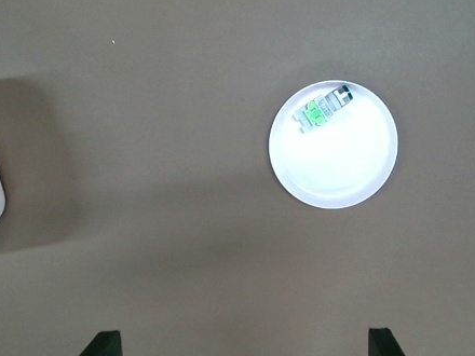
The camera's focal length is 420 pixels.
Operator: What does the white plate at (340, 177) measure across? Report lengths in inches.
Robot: 7.3 in
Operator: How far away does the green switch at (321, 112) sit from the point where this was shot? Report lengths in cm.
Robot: 57.8 cm
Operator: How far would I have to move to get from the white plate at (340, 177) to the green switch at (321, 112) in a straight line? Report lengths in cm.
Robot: 10.3 cm
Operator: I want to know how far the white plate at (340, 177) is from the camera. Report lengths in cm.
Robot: 61.8 cm
